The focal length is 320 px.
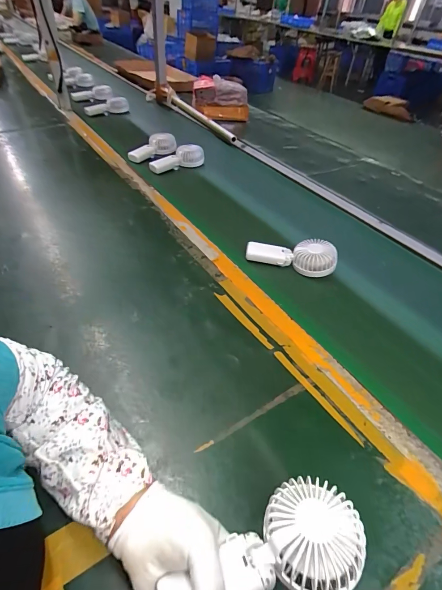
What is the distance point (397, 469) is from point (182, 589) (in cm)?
28.2

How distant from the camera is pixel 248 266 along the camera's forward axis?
0.680 meters

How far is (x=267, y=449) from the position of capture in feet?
1.304

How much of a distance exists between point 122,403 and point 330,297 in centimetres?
40.1

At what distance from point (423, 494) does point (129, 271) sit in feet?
1.791

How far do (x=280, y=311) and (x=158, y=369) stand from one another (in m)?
0.240

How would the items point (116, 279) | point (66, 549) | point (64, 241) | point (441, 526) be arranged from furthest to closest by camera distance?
point (64, 241)
point (116, 279)
point (441, 526)
point (66, 549)

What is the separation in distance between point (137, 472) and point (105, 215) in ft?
1.940

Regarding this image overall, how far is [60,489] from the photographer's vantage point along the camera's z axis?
312 millimetres

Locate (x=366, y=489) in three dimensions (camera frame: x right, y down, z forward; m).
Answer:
(0.170, 0.228, 0.374)

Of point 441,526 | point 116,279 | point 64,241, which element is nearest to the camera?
point 441,526

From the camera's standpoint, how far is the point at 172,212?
777 mm

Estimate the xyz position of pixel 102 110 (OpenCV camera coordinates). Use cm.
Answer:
(-45.3, -70.2, 121.4)

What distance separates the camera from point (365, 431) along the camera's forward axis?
42.2 cm

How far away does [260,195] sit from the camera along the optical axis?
0.918 meters

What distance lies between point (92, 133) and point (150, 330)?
85.4cm

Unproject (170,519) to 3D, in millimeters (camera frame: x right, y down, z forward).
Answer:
(-44, 194, 276)

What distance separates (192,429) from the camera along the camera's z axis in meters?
0.408

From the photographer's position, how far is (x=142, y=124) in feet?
4.309

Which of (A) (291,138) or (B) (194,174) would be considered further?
(A) (291,138)

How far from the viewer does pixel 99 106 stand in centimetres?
121.4

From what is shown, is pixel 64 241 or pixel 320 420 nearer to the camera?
pixel 320 420

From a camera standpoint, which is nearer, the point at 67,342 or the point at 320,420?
the point at 320,420
